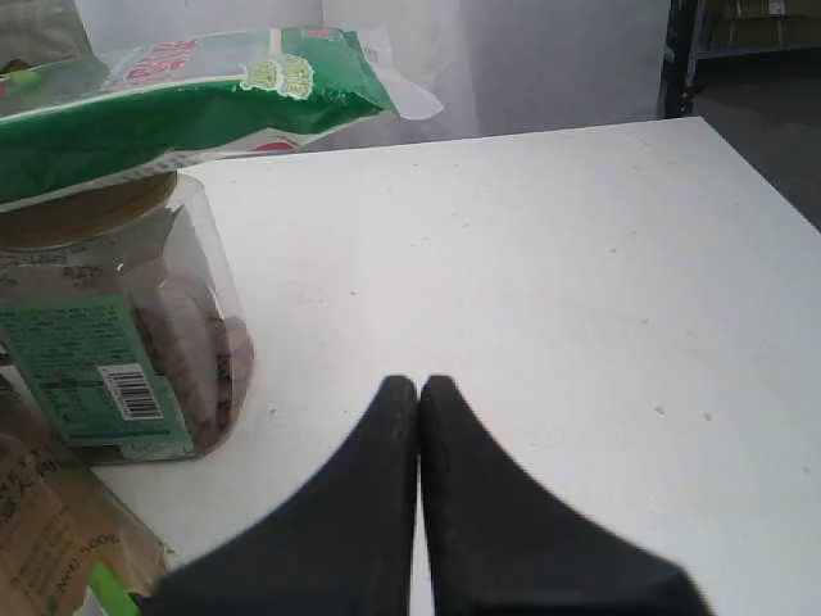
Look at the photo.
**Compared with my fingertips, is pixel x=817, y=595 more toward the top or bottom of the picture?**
Pixel x=817, y=595 is closer to the bottom edge than the fingertips.

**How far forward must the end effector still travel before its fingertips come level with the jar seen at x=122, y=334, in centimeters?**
17cm along the approach axis.

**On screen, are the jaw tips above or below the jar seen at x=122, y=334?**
The jaw tips appear below the jar seen at x=122, y=334 in the picture.

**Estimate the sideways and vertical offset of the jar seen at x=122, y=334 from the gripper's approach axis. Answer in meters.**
It's 0.13m left and 0.05m down.

